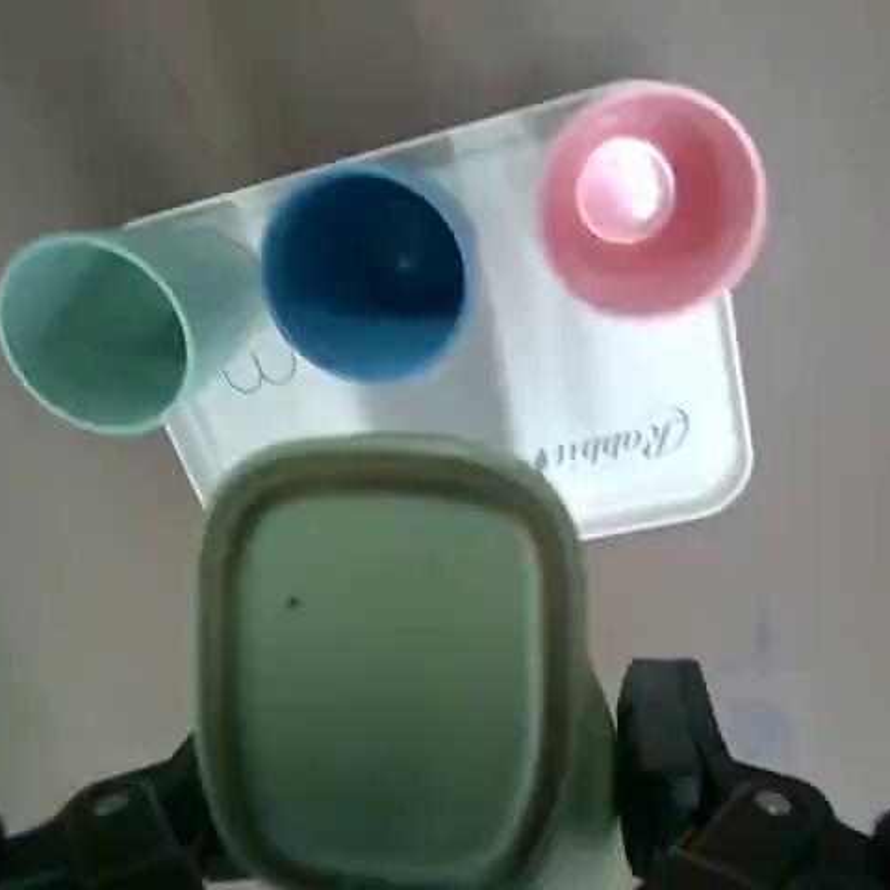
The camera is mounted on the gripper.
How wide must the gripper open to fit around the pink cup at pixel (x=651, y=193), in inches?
3.0 in
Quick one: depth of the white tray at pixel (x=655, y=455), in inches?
15.4 in
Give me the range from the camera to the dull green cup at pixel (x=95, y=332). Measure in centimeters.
31.9 cm
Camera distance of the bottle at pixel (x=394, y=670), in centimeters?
9.7 cm
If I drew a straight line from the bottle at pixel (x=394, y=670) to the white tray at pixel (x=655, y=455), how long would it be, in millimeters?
309 mm
